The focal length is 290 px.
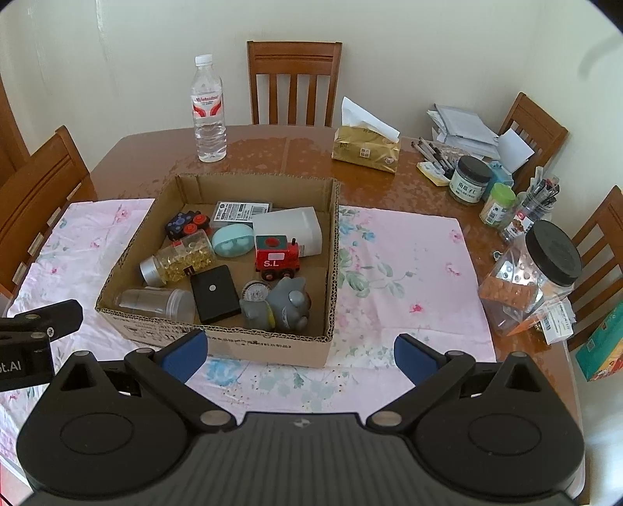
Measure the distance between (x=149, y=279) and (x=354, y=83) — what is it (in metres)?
1.213

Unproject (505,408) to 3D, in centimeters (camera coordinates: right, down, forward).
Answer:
(4.9, 3.4, 5.1)

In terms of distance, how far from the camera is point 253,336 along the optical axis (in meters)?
0.247

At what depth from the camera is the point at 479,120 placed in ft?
3.407

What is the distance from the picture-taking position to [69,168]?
0.499 metres

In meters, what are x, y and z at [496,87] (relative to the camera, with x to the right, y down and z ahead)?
(0.958, -0.887, 0.982)

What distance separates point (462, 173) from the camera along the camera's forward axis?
1.517ft

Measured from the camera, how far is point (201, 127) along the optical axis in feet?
1.582

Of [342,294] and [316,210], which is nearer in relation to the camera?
[342,294]

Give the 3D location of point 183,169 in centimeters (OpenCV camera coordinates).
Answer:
(-24.0, -19.7, 53.0)

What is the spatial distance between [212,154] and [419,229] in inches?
16.39

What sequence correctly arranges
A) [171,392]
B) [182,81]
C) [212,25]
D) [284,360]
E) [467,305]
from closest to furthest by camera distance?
[171,392], [284,360], [467,305], [212,25], [182,81]

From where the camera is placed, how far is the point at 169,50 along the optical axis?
922 millimetres

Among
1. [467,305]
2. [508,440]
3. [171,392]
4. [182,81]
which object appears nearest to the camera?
[508,440]

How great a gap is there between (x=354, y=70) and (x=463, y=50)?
53.7 centimetres

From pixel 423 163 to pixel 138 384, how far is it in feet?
2.082

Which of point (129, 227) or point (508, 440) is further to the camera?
point (129, 227)

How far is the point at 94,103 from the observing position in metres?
1.058

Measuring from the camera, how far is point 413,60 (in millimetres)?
967

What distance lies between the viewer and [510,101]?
1.016 meters

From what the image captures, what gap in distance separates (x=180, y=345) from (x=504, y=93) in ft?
5.446

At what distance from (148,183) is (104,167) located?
0.631 ft
